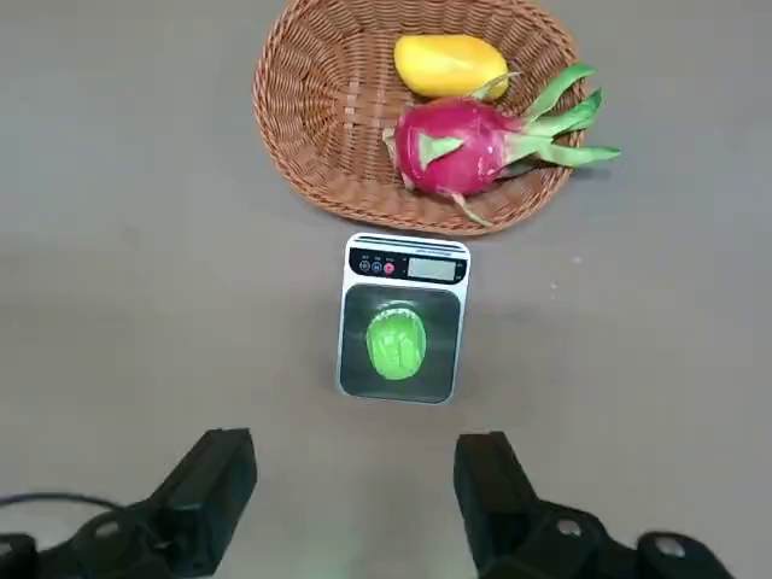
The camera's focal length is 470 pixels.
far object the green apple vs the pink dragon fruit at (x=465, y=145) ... The green apple.
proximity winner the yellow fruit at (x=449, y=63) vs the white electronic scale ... The yellow fruit.
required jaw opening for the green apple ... 7 centimetres.
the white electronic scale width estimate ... 14 centimetres.
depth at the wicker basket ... 54 centimetres.
